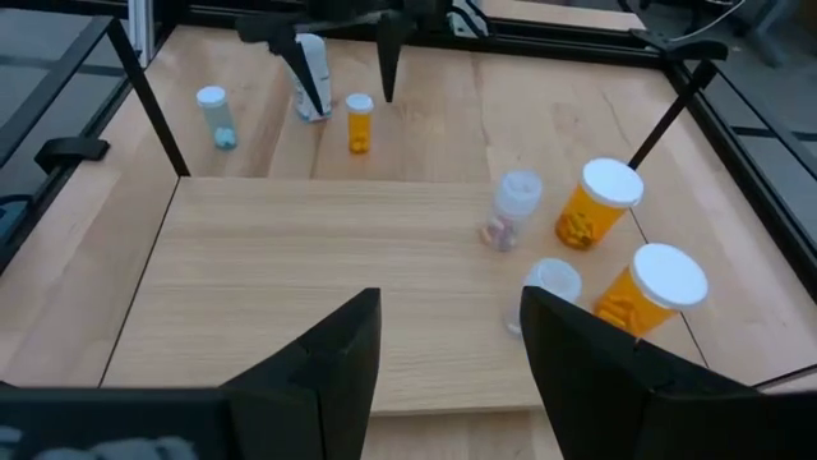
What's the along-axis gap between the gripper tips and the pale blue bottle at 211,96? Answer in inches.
Approx. 12.7 in.
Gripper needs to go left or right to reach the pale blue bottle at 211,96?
Left for the pale blue bottle at 211,96.
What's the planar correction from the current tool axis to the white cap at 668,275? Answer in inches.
To line the gripper up with the white cap at 668,275 in its own frame, it should move 5.9 in to the right and 2.3 in down.
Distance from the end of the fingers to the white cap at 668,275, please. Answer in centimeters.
I'd put it at 20.9 cm.
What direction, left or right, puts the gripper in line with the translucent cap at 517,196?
Easy: right.
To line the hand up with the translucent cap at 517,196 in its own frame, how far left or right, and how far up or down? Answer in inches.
Move the gripper 2.5 in to the right and 0.9 in down.
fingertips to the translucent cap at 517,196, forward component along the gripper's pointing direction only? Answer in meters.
Looks like 0.188 m.
